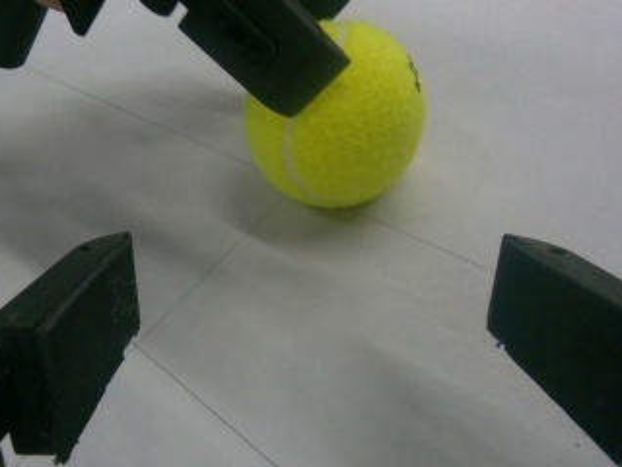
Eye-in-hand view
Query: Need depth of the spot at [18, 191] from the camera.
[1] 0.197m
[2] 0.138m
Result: 1
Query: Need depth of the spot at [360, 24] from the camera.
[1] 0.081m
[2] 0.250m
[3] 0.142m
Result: 3
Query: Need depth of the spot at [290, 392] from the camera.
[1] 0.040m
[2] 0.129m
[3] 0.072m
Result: 2
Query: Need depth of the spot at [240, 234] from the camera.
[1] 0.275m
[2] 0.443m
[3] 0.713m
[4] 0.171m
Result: 4
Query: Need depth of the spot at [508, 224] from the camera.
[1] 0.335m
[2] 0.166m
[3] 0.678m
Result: 2
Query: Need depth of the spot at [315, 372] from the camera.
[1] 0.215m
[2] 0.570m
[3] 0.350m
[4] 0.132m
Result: 4
